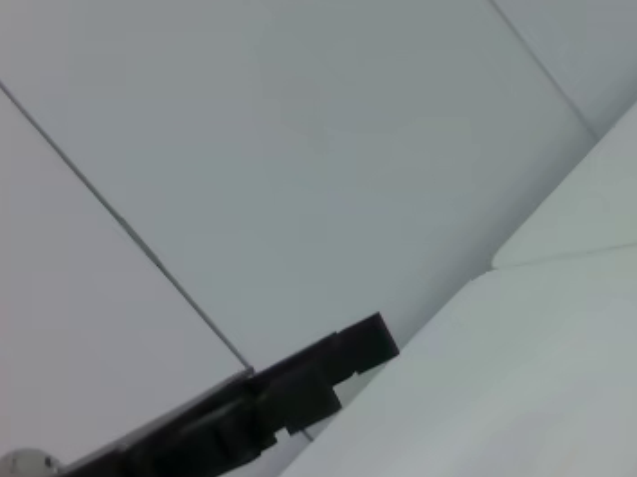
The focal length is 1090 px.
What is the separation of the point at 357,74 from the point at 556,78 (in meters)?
0.198

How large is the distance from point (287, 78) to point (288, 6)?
59 mm

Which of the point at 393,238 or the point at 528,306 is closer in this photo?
the point at 528,306

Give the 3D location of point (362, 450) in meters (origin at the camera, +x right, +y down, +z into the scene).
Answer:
(0.031, 0.147, 0.764)

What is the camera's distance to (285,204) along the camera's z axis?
0.878m

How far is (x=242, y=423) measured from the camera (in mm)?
458

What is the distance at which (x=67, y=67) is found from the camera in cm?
81.6

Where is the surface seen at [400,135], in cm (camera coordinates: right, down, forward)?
(6.9, -8.7, 91.7)

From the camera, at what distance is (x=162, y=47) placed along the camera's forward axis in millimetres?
843

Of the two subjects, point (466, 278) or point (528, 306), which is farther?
point (466, 278)

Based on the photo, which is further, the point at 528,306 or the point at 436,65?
the point at 436,65

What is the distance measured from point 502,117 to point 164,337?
1.157 feet

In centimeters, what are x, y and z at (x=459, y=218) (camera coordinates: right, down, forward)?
(12.2, -1.7, 93.6)

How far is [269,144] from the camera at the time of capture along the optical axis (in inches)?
34.38

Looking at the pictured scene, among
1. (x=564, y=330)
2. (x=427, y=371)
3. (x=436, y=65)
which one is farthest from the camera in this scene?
(x=436, y=65)

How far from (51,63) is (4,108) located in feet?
0.156

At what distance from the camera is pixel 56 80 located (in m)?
0.814

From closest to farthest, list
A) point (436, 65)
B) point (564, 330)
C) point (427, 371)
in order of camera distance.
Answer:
1. point (564, 330)
2. point (427, 371)
3. point (436, 65)

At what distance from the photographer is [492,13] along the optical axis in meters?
0.953

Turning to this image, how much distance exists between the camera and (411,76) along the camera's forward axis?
3.024ft

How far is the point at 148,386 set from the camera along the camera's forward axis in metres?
0.834

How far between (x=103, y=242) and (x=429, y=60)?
317 mm

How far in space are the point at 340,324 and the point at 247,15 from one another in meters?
0.261
